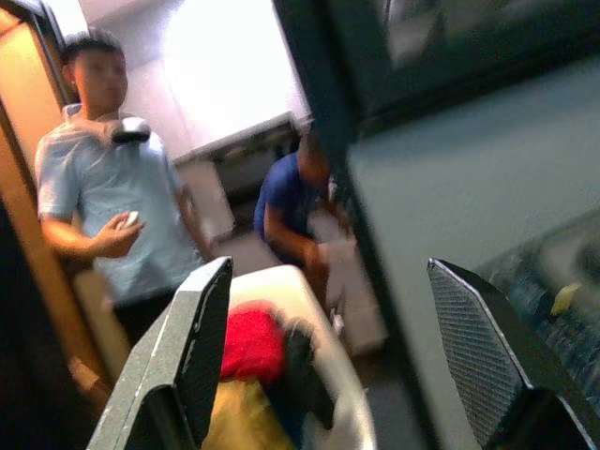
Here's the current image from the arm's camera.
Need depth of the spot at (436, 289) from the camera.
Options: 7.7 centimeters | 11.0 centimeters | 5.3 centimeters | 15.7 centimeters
11.0 centimeters

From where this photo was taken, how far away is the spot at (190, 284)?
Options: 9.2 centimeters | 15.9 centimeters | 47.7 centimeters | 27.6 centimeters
9.2 centimeters

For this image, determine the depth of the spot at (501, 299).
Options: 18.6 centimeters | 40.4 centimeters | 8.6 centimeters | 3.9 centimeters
8.6 centimeters

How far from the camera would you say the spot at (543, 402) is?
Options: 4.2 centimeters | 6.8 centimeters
6.8 centimeters

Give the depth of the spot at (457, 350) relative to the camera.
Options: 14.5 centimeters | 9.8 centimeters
9.8 centimeters

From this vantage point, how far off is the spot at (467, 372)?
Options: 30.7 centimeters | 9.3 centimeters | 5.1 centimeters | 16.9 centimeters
9.3 centimeters

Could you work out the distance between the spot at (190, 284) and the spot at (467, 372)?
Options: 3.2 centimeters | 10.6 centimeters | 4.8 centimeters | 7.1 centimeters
7.1 centimeters

